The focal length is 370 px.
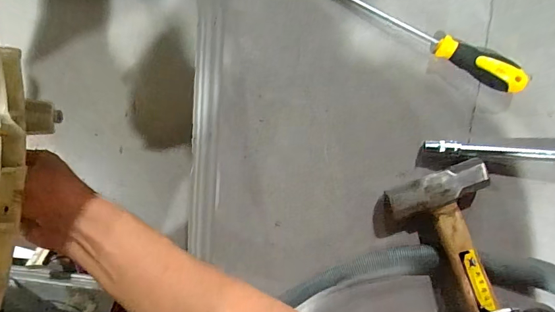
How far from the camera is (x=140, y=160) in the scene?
0.506 m

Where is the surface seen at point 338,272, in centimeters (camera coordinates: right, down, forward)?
(7.8, 15.0, 47.3)

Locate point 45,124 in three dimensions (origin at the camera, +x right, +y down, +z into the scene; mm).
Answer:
(-198, -26, 319)

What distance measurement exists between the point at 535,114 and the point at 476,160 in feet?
0.304

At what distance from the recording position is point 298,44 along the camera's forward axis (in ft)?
1.546

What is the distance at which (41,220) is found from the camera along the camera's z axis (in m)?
0.306

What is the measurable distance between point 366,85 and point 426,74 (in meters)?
0.071

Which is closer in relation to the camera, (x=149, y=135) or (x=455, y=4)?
(x=455, y=4)

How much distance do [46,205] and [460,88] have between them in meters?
0.449

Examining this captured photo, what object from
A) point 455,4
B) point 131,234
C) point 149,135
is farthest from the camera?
point 149,135

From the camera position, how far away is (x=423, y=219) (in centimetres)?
44.4

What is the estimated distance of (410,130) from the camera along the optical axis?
0.454 meters

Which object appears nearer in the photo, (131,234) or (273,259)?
(131,234)

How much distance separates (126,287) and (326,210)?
0.268 m

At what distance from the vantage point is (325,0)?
460 mm

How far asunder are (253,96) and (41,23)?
0.312 meters

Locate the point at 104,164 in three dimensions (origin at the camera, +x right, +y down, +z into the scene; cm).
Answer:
(-23.9, 1.3, 51.4)

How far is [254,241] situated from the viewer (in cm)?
48.6

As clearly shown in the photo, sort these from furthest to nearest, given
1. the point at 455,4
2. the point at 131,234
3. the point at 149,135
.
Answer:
1. the point at 149,135
2. the point at 455,4
3. the point at 131,234

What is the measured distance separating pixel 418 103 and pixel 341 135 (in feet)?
0.327

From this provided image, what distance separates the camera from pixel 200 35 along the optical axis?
1.081 feet

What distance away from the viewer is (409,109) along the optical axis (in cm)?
45.6
